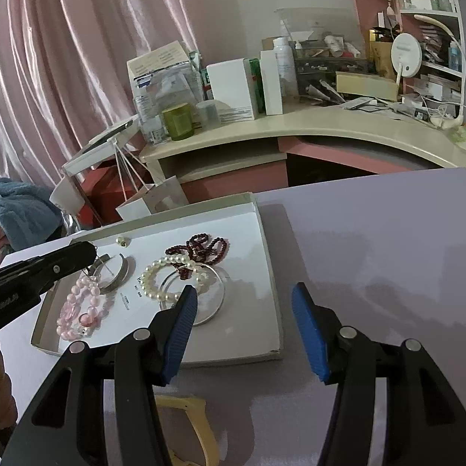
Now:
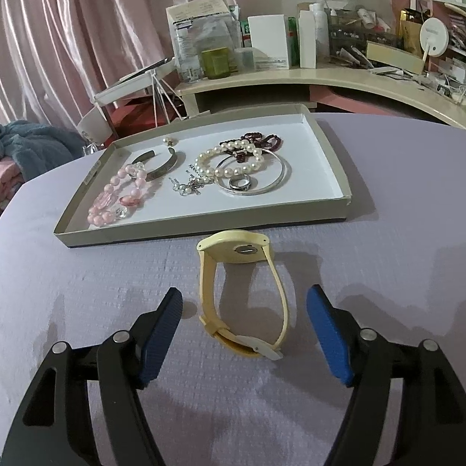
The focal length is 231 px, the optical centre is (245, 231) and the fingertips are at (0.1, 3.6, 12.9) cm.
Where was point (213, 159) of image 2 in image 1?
[159, 272]
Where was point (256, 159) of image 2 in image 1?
[196, 280]
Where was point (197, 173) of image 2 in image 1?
[143, 292]
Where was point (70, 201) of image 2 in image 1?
[41, 308]
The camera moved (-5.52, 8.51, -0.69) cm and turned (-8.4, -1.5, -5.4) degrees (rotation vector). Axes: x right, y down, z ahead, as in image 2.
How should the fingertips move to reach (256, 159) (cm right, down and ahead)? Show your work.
Match in image 1: (196, 280)
Lens distortion: small
Without the rotation = (196, 280) rotated by (8.4, 1.5, 5.4) degrees = (200, 241)
Shift in y = 241 - 159 = 82 px
Pixels from centre = 241 - 231 = 10 px
Depth = (focal length × move down - pixels from centre × move ahead) / shift = (231 × 8.51 - 10 × (-0.69)) / 82 = (1965.81 - (-6.9)) / 82 = 1972.71 / 82 = 24.1 cm
Right of the camera ≈ 1.2 cm
Down from the camera ≈ -7.8 cm
From the fingertips = (right, down, depth) - fingertips = (1.2, -7.8, 24.1) - (0.1, 3.6, 12.9) = (1.1, -11.4, 11.2) cm
Between the fingers? no
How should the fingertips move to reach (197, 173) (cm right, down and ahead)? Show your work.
Match in image 1: (143, 292)
Lens distortion: too large to triangulate
Depth ≈ 24.5 cm
Right of the camera ≈ -5.2 cm
Down from the camera ≈ -6.5 cm
From the fingertips = (right, down, depth) - fingertips = (-5.2, -6.5, 24.5) - (0.1, 3.6, 12.9) = (-5.3, -10.1, 11.6) cm
Between the fingers? no
